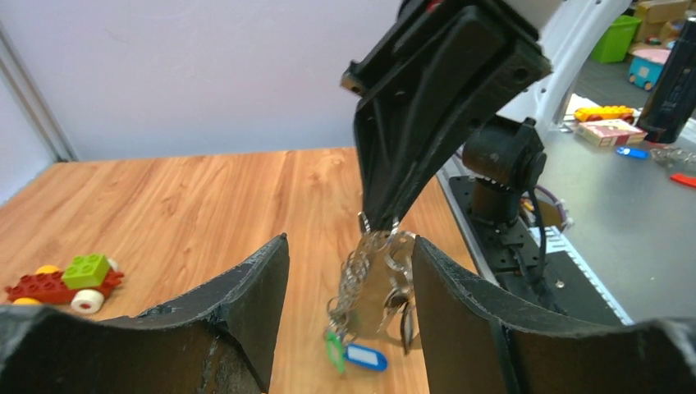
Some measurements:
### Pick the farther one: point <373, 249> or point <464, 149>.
point <464, 149>

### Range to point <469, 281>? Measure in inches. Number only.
3.8

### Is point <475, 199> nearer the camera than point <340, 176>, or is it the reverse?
point <475, 199>

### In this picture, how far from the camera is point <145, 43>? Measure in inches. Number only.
24.4

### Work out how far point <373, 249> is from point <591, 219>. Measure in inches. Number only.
17.4

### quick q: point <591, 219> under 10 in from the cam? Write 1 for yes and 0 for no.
0

